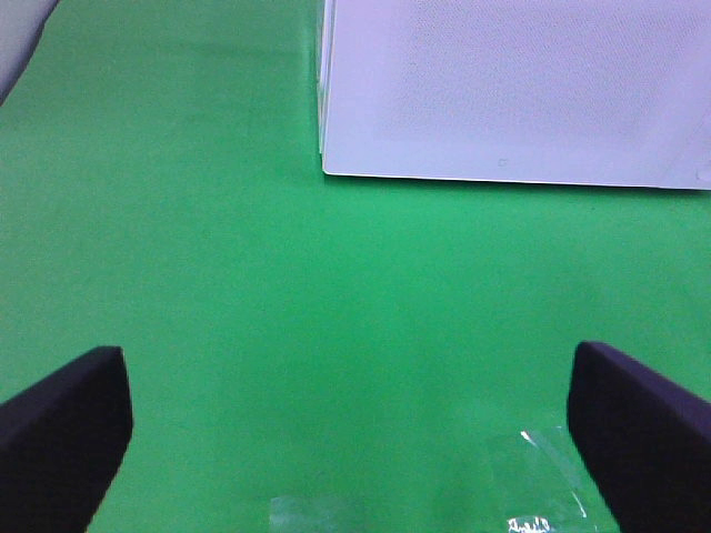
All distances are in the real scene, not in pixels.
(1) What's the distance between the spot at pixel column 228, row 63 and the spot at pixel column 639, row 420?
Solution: 0.634 m
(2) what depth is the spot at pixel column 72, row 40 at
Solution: 0.662 m
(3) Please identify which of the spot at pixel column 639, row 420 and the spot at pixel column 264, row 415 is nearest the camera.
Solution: The spot at pixel column 639, row 420
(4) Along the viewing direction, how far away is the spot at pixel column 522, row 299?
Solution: 0.446 m
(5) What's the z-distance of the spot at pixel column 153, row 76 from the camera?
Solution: 0.623 m
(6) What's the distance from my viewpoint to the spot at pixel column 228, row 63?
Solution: 0.649 m
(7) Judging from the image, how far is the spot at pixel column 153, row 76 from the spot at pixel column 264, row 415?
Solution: 0.430 m
